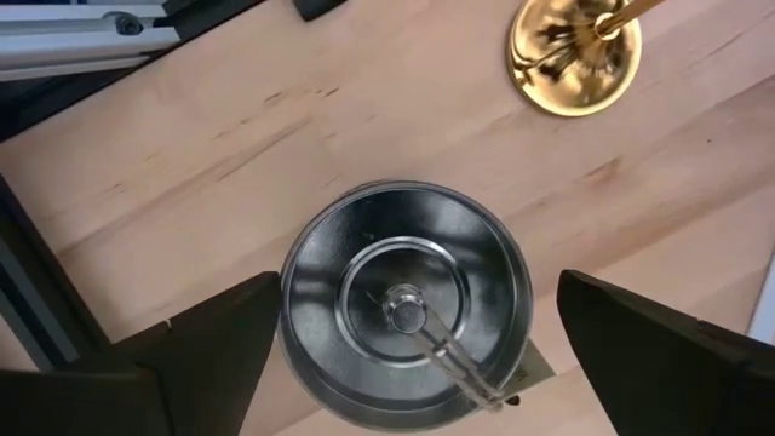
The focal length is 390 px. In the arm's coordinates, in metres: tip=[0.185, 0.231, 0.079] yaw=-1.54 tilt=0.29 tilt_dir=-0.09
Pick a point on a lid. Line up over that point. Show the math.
Lid: at (405, 256)
Where the gripper would land: (421, 286)
Offset right in the picture ≈ -0.005 m
Offset up in the picture ≈ 0.009 m
Picture right, in the arm's axes = (cos(yaw), sin(yaw)) = (cos(-1.54), sin(-1.54)) = (0.031, -1.000)
Picture up, in the arm's axes = (-sin(yaw), cos(yaw)) = (1.000, 0.031)
Move = offset right * picture right + offset up * picture up = -0.005 * (0.031, -1.000) + 0.009 * (1.000, 0.031) = (0.009, 0.005) m
Target = tip + move = (0.185, 0.231) + (0.009, 0.005) = (0.194, 0.236) m
Distance to move = sqrt(0.009^2 + 0.005^2) = 0.010 m
Lined up already (within 0.02 m)? 0.010 < 0.02, so yes
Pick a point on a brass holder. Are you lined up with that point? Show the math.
Brass holder: at (574, 36)
Where the gripper would land: (421, 286)
Offset right in the picture ≈ 0.084 m
Offset up in the picture ≈ 0.099 m
Picture right, in the arm's axes = (cos(yaw), sin(yaw)) = (cos(-1.54), sin(-1.54)) = (0.031, -1.000)
Picture up, in the arm's axes = (-sin(yaw), cos(yaw)) = (1.000, 0.031)
Move = offset right * picture right + offset up * picture up = 0.084 * (0.031, -1.000) + 0.099 * (1.000, 0.031) = (0.102, -0.081) m
Target = tip + move = (0.185, 0.231) + (0.102, -0.081) = (0.287, 0.150) m
Distance to move = sqrt(0.102^2 + (-0.081)^2) = 0.130 m
Lined up (within 0.02 m)? 0.130 >= 0.02, so no
